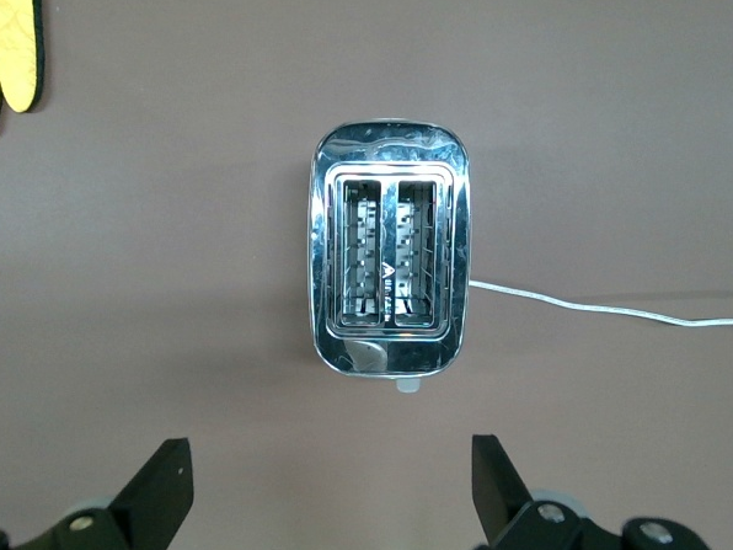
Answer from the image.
* **3D dist the spot at pixel (701,373) to the spot at pixel (630,326) (centimetres):** 12.0
* **3D dist the spot at pixel (11,350) to the spot at pixel (5,385) (centimetres):** 5.4
* **3D dist the spot at pixel (695,528) to the spot at pixel (338,257) (centimetres):** 65.5
* **range to the spot at pixel (630,326) (centimetres):** 64.4
* **depth of the spot at pixel (117,140) (centimetres):** 62.9
* **estimated depth of the spot at pixel (338,257) (centimetres):** 46.5
